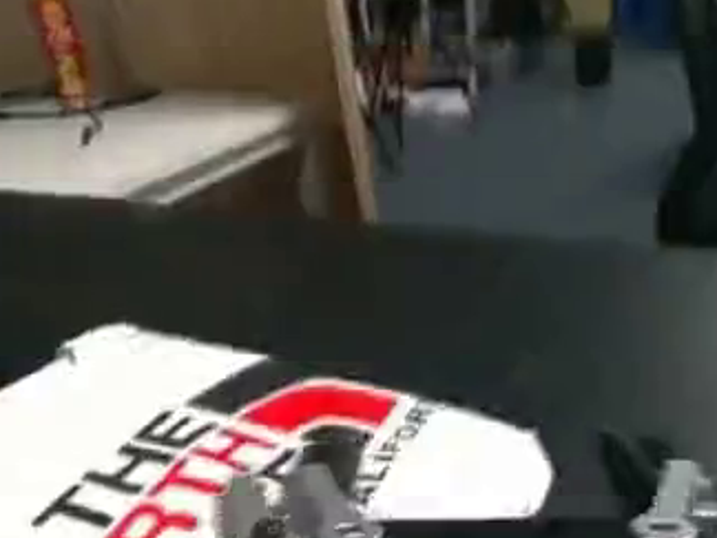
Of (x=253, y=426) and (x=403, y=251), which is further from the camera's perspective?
(x=403, y=251)

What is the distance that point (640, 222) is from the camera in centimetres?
272.7

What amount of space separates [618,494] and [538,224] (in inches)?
102.88

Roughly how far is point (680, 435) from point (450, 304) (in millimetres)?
202

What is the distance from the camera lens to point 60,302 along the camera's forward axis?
0.623 m

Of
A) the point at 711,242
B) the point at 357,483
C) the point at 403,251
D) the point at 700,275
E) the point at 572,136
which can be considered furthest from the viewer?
the point at 572,136

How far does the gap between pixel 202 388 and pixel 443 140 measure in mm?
3860

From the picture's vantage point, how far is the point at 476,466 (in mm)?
318

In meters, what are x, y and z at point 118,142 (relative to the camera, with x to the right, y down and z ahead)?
(-0.366, -0.195, 1.171)

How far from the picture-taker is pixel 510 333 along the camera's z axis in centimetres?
46.8

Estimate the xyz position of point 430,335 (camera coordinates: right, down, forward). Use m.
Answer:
(0.049, 0.044, 0.481)

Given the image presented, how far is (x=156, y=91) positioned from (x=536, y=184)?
2.117m

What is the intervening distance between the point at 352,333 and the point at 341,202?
3.121 feet

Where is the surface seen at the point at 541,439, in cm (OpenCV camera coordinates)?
(9.6, 8.9, 36.7)

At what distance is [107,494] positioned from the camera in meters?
0.344

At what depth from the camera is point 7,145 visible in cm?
123.5

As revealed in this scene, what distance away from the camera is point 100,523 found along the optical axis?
32.7 cm

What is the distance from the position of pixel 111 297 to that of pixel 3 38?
1603mm

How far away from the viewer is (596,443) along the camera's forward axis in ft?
1.166

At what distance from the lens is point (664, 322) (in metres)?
0.449

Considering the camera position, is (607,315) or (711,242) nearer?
(607,315)

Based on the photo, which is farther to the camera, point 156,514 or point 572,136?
point 572,136

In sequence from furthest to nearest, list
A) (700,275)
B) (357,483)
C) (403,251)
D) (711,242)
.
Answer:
(711,242) > (403,251) > (700,275) > (357,483)
